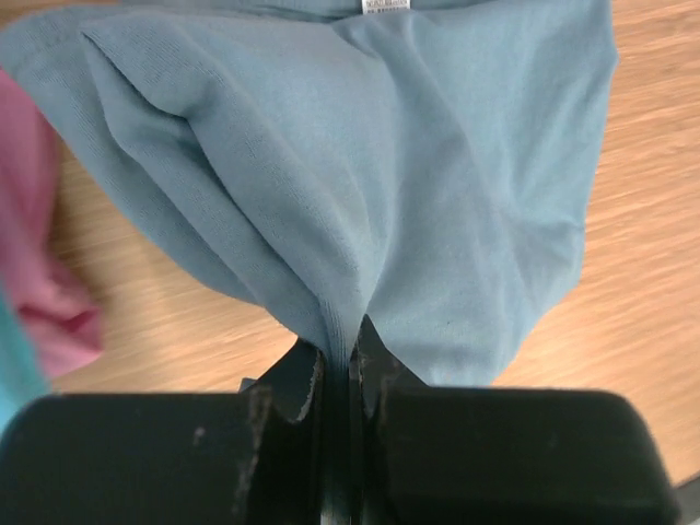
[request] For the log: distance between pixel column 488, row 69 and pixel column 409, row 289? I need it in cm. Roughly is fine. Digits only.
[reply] 12
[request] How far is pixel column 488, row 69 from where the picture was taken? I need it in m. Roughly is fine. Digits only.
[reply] 0.22
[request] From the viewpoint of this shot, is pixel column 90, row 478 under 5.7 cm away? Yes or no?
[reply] yes
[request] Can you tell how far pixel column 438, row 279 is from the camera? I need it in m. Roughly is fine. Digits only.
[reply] 0.22
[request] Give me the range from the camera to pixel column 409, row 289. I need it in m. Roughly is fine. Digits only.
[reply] 0.22
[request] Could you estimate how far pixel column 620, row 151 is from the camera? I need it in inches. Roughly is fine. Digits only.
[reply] 11
